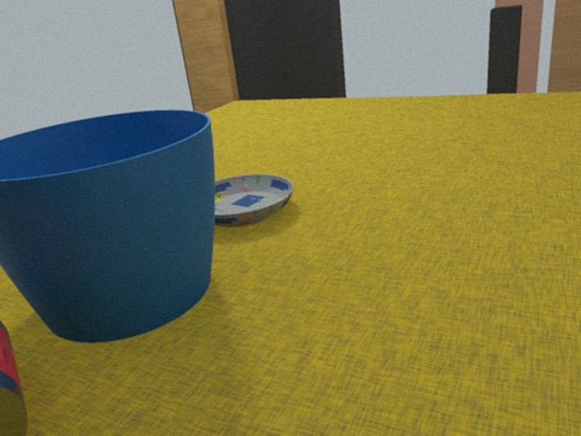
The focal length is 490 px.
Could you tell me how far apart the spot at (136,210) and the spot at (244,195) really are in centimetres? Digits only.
25.2
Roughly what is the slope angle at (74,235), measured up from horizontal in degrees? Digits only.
81
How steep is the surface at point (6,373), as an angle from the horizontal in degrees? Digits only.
63
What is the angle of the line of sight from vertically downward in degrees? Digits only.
67
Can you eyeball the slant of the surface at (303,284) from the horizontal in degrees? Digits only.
0
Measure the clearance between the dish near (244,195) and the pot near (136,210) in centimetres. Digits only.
3.5
